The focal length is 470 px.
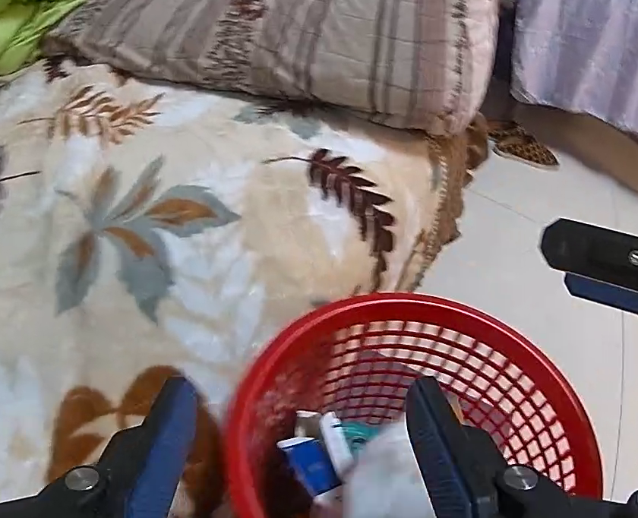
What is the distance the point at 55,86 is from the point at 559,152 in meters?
1.720

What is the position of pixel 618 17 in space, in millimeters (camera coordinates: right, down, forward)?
(1052, -844, 1221)

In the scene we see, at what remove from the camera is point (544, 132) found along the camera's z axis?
68.28 inches

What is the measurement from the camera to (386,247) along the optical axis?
38.6 cm

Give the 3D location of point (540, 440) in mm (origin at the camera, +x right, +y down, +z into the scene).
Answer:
(148, 120, 269)

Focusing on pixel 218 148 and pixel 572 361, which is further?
pixel 572 361

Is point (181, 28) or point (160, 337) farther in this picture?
point (181, 28)

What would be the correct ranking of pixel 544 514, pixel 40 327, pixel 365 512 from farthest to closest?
pixel 40 327 > pixel 365 512 > pixel 544 514

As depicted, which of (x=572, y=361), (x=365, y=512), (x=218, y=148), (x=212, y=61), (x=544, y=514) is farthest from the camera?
(x=572, y=361)

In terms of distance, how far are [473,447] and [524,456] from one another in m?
0.230

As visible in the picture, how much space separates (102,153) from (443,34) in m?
0.344

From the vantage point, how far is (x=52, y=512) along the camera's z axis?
6.2cm

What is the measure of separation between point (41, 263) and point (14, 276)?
0.021 meters

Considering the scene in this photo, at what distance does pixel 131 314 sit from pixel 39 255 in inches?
3.47

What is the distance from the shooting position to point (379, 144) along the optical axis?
1.496 feet

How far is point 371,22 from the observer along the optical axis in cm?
43.5

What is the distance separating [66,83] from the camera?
477 mm

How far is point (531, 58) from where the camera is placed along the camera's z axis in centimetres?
144.1

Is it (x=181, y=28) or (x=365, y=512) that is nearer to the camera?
(x=365, y=512)

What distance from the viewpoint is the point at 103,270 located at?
27.3 cm

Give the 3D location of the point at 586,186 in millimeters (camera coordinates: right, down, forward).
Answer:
(965, -263, 1472)

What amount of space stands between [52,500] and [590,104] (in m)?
1.851

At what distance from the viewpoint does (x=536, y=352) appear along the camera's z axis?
0.271m
